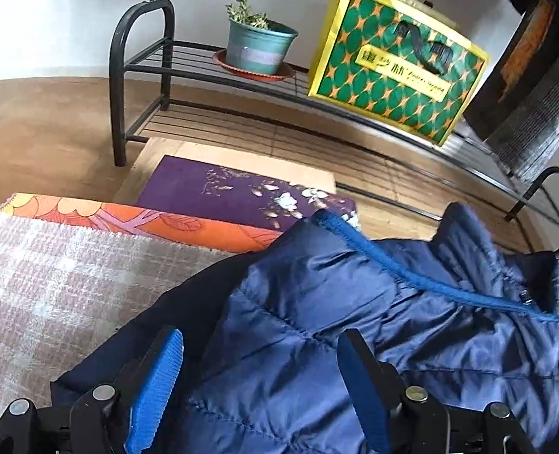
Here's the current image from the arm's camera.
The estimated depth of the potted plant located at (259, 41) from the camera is 21 in.
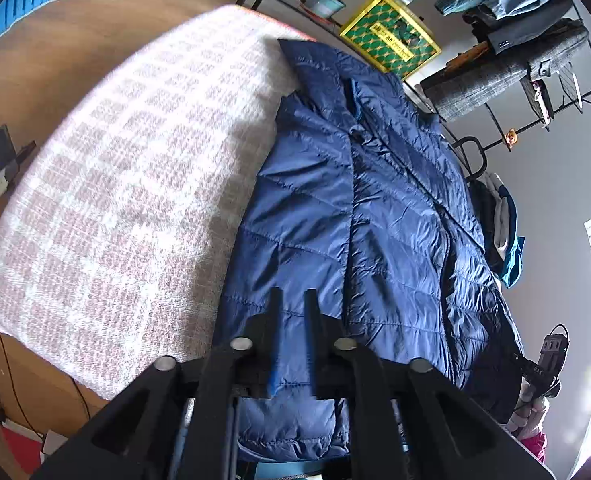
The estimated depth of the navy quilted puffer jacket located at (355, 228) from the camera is 10 in.
